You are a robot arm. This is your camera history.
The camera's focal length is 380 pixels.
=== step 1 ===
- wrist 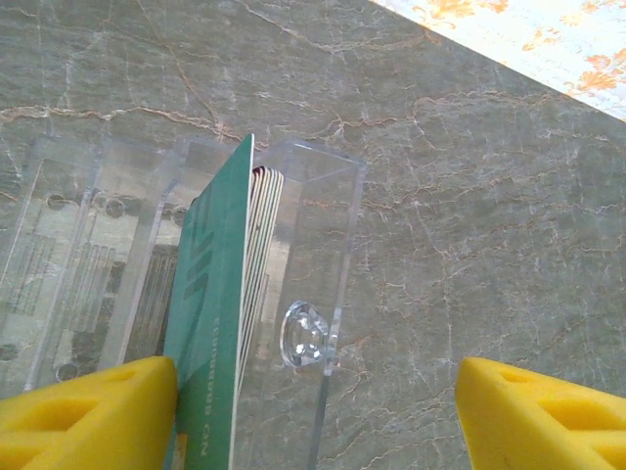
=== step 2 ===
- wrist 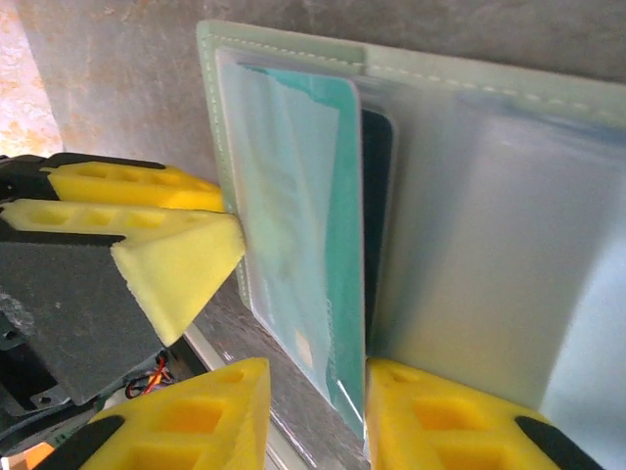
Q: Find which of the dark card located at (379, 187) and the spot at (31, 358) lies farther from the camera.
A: The spot at (31, 358).
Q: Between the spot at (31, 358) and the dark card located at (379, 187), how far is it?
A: ~115 millimeters.
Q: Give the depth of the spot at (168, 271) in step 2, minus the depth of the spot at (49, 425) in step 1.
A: 32 millimeters.
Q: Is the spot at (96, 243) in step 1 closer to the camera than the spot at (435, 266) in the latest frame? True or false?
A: False.
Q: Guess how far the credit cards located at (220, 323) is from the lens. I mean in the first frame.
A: ~85 millimeters.
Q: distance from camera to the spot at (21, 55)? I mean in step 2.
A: ~443 millimeters.
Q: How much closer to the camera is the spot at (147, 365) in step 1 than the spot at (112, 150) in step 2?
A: 179 millimeters.
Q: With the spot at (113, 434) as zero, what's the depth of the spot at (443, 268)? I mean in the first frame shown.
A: ~172 millimeters.
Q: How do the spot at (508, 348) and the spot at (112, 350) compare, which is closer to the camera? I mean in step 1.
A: The spot at (112, 350).
